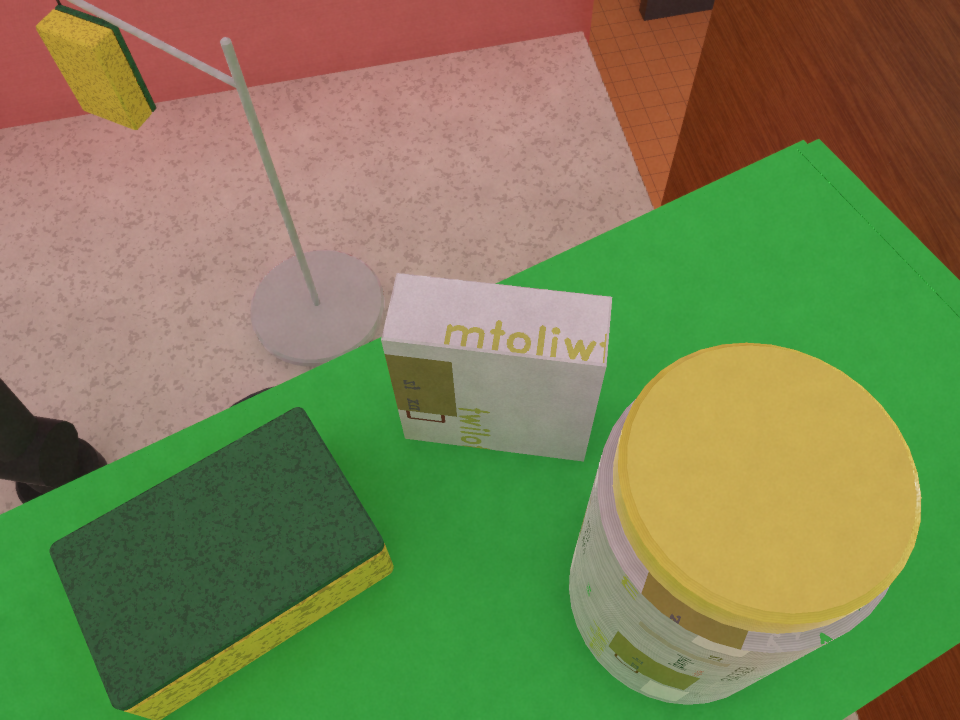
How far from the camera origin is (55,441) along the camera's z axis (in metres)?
0.782

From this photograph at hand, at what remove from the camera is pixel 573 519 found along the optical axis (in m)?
0.336

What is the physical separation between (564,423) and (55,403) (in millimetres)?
783

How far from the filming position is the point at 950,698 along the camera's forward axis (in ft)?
3.193

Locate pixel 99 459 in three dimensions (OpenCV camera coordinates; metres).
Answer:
(-0.387, 0.101, 0.862)

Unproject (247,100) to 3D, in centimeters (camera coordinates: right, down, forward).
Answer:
(-18.9, -21.1, 68.8)

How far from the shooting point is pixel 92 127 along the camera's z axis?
3.667ft

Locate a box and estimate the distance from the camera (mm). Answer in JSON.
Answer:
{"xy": [496, 364], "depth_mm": 284}

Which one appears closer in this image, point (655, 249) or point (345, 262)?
point (655, 249)

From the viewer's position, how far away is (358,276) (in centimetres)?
97.9

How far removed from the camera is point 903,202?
34.52 inches

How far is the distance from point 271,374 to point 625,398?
64.5 cm

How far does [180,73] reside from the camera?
110.5 cm

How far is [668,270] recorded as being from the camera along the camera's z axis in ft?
1.287

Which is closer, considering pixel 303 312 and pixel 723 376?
pixel 723 376

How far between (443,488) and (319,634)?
0.073 m

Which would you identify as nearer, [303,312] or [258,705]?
[258,705]

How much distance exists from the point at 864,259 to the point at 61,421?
0.700m
